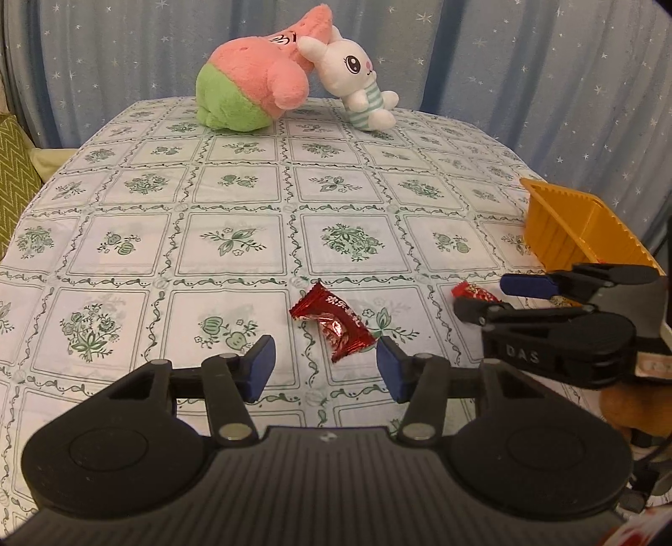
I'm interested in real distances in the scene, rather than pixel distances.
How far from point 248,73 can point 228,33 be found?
47.0 centimetres

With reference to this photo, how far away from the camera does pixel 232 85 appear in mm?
329

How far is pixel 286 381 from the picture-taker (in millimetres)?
171

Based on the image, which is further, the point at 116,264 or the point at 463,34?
the point at 463,34

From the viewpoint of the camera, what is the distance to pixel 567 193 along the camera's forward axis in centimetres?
30.9

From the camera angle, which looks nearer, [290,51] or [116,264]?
[116,264]

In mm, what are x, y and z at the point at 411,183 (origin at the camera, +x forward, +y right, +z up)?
(351, 98, 96)

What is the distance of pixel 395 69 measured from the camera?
0.583 m

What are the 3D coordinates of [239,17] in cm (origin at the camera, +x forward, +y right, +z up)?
(58.9, -22.3, 63.2)

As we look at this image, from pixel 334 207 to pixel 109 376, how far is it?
236 mm

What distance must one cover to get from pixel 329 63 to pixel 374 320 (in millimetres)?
356

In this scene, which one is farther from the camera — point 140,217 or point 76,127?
point 76,127

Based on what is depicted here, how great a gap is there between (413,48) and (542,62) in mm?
402

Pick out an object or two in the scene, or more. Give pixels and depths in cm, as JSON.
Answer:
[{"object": "white bunny plush", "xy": [357, 84], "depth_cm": 39.9}, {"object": "larger candy", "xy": [334, 321], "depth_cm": 18.8}]

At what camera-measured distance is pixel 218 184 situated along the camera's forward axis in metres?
0.296

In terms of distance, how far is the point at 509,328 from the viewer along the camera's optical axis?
0.156m

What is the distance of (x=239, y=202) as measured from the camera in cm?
28.0

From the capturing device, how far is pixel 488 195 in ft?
1.222
